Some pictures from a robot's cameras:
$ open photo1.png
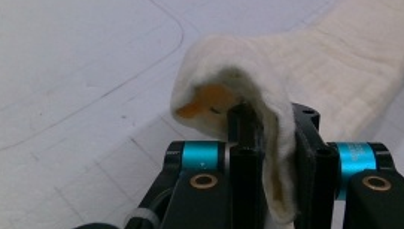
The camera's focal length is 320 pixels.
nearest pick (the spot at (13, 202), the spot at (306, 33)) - the spot at (13, 202)
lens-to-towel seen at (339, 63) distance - 18.9 cm
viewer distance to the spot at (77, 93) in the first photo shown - 18.5 cm
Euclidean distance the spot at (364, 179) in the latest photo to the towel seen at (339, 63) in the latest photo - 13.8 cm
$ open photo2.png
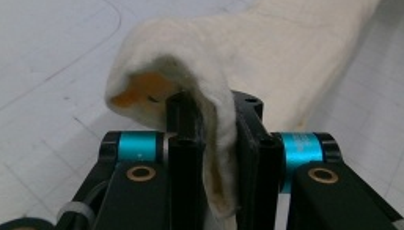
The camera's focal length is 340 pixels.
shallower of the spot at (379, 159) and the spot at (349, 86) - the spot at (379, 159)
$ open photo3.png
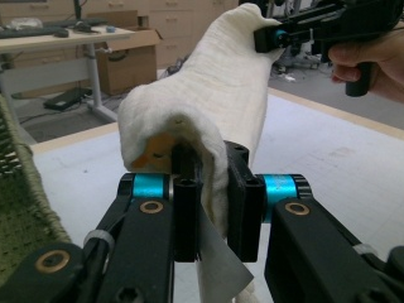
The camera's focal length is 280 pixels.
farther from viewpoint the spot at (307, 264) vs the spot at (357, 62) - the spot at (357, 62)
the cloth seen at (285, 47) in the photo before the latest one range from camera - 21.2 cm
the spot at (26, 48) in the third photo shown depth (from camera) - 119.5 cm
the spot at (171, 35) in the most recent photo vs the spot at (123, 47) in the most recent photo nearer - the spot at (123, 47) in the most recent photo
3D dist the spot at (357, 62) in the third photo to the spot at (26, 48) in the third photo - 137.7 cm
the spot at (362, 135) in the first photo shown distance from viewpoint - 17.8 cm
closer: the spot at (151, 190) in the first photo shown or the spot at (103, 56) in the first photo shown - the spot at (151, 190) in the first photo shown
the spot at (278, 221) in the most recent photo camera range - 7.1 cm
